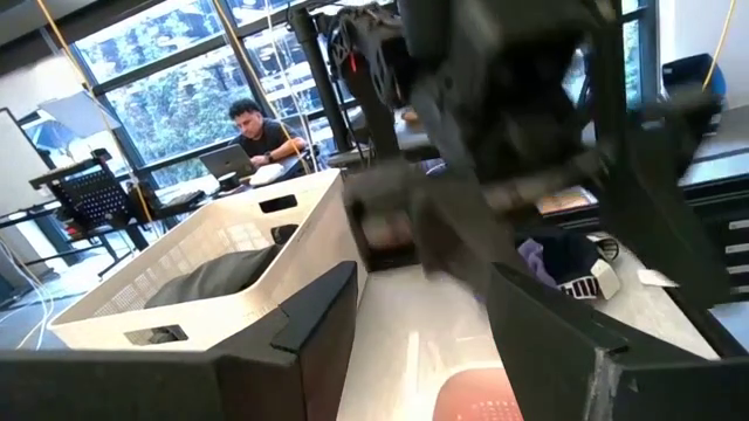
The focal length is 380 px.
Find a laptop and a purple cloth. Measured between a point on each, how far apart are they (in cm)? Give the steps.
Laptop: pixel (227, 159), depth ≈ 233.7 cm
Purple cloth: pixel (531, 249), depth ≈ 52.0 cm
Offset in the image plane ≈ 120.6 cm
Depth offset = 233.7 − 52.0 = 181.7 cm
Distance = √(offset in the image plane² + depth offset²) = √(120.6² + 181.7²) = 218.1 cm
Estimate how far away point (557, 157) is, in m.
0.18
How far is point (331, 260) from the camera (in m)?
0.57
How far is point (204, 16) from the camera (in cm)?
320.7
